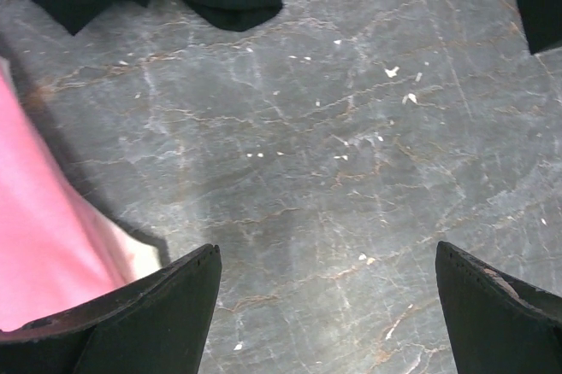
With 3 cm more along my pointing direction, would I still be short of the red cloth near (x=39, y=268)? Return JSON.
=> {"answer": false}
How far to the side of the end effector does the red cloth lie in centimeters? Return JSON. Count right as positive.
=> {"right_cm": -14.9}
